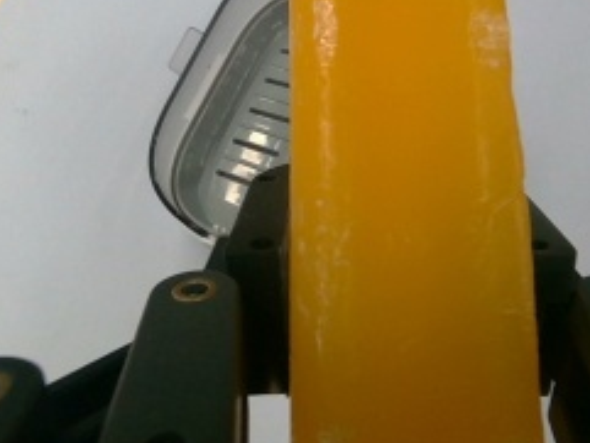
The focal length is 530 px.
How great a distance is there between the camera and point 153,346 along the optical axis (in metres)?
0.07

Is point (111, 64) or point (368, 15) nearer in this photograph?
point (368, 15)

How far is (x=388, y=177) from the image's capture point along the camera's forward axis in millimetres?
74

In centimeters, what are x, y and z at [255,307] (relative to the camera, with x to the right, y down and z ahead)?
(-0.6, 1.4, 8.5)

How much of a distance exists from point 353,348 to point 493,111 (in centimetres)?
3.9

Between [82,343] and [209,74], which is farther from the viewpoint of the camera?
[82,343]

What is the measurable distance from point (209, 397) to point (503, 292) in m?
0.04

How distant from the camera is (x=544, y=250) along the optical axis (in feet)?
0.26

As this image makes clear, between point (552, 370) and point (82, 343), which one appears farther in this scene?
point (82, 343)

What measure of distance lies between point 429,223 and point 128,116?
0.811 ft

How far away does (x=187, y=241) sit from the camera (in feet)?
0.87

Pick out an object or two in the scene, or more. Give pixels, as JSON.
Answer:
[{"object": "clear oval soap dish", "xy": [221, 135]}]

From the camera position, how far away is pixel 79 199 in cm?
28.1

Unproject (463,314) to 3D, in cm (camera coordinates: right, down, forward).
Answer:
(2.3, 1.3, 7.0)

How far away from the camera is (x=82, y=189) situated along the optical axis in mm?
282

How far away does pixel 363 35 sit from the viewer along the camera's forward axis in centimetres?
7.8

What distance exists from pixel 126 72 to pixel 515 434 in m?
0.28

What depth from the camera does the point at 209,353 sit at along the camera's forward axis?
6.6 centimetres
